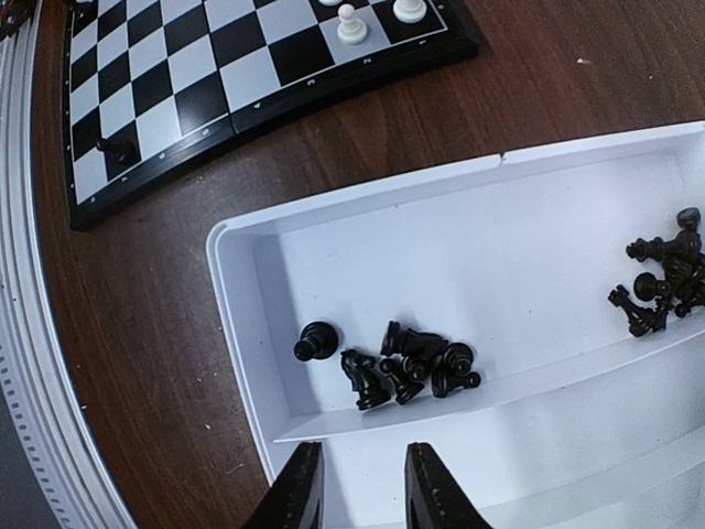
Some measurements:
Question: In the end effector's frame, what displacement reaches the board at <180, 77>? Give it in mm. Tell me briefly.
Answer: I'd say 111 mm left, 113 mm up and 158 mm forward.

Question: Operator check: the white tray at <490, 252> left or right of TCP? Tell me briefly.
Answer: Easy: right.

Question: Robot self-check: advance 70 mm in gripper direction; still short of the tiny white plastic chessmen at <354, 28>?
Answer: yes

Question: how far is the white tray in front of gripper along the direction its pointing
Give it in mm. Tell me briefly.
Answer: 103 mm or so.

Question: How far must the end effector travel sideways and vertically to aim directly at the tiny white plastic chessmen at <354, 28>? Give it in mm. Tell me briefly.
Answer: I'd say 4 mm left and 131 mm up.

